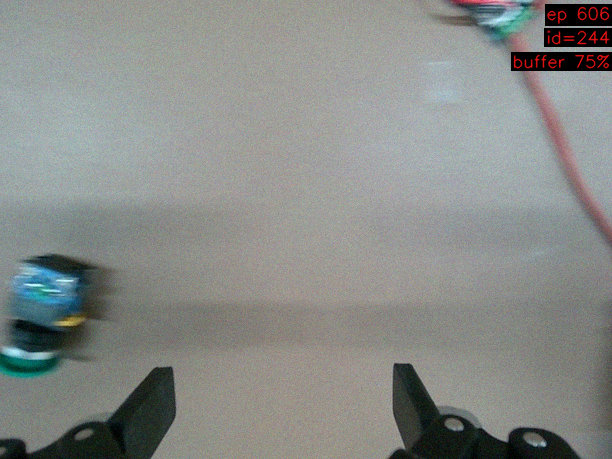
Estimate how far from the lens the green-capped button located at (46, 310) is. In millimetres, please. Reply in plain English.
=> The camera is 245 millimetres from the green-capped button located at (46, 310).
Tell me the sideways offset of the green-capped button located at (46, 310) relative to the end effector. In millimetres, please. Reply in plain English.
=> Something like 165 millimetres to the left.
